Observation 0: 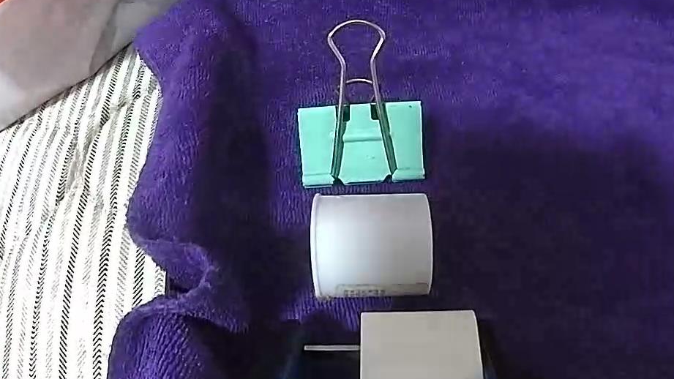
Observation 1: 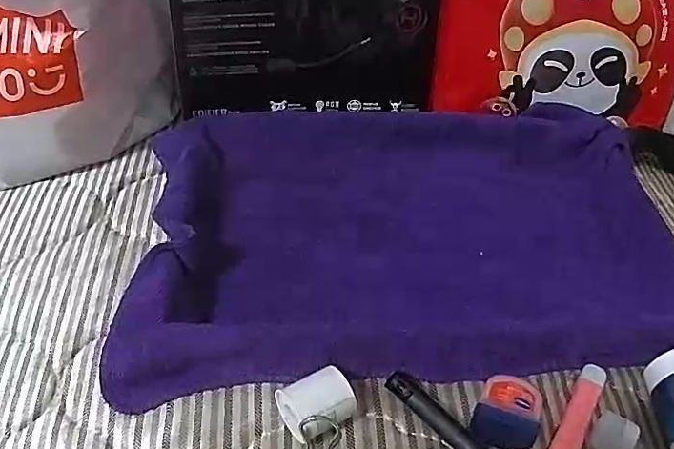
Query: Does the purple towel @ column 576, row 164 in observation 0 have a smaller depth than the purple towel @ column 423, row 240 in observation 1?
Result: yep
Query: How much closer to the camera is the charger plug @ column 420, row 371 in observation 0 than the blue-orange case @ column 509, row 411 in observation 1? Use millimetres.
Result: 179 millimeters
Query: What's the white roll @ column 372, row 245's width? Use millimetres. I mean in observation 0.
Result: roughly 31 millimeters
